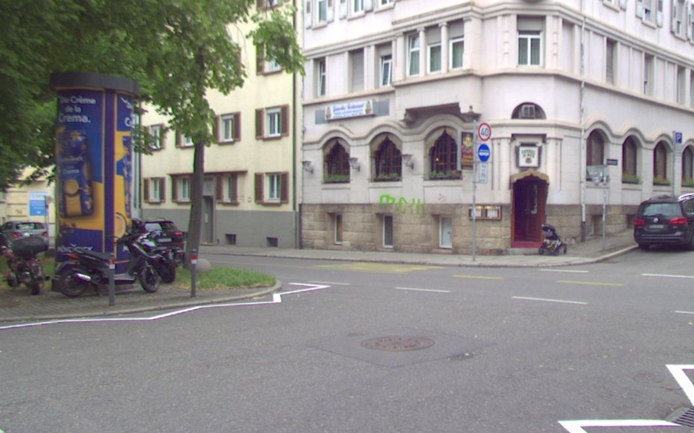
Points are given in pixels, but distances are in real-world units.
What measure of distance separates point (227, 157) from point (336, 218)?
8.84 m

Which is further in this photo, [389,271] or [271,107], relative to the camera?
[271,107]

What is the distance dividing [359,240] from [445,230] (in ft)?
14.8

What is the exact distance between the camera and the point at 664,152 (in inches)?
1083

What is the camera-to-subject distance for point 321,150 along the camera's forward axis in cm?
2824

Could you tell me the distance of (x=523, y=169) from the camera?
21.4 metres

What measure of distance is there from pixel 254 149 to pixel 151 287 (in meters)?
17.4

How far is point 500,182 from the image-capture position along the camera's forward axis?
20.8m

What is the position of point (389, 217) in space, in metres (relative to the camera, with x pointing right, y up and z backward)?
(1.64, -0.04, -24.89)

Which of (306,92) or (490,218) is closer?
(490,218)

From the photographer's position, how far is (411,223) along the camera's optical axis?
24.1m

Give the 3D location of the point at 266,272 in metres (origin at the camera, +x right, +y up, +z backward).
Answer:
(-2.46, -1.74, -21.23)

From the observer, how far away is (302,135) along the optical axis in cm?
2901

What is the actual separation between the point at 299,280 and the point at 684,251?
458 inches

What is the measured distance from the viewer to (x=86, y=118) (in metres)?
13.4

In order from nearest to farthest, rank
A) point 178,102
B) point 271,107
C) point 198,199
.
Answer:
point 178,102 → point 271,107 → point 198,199

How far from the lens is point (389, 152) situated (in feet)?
82.1

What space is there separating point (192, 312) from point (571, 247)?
48.4 feet

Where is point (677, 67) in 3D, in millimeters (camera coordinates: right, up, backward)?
(15181, 6685, -28262)

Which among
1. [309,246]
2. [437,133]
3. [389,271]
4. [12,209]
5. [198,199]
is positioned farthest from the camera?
[12,209]

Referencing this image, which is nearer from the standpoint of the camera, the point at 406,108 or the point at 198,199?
the point at 406,108

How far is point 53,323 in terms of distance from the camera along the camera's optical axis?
10.9m

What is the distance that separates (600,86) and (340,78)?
34.7 ft
